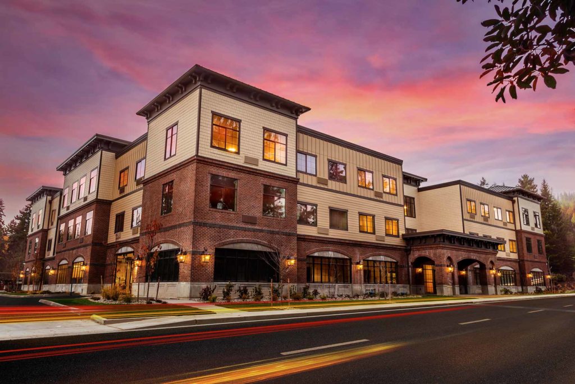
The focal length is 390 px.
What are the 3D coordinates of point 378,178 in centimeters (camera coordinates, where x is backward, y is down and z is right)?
(-3744, -130, 874)

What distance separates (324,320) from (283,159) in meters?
16.3

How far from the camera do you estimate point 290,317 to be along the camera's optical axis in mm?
14883

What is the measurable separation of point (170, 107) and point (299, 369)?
24629 millimetres

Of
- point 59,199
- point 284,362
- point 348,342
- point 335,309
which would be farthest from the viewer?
point 59,199

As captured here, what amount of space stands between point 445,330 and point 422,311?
7056 millimetres

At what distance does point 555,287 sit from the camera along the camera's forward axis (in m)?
57.6

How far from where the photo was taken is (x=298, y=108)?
29594 millimetres

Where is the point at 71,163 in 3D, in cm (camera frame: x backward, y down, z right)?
(-4328, -319, -2411)

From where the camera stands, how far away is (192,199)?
76.6 feet

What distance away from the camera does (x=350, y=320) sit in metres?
13.8

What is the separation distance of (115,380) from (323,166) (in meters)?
28.1

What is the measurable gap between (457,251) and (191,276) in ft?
84.8

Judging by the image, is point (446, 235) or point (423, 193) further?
point (423, 193)

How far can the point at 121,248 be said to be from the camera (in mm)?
33531

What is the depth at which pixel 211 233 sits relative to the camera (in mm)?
23547

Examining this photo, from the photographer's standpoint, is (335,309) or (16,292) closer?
(335,309)

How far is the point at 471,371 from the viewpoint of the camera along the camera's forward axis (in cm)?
646

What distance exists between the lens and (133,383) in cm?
559

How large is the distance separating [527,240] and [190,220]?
1927 inches

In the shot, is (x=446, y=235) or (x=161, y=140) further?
(x=446, y=235)

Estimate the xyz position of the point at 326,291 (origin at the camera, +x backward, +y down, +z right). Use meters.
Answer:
(-30.06, 7.69, 3.02)

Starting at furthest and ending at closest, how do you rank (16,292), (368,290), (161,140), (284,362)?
(16,292), (368,290), (161,140), (284,362)
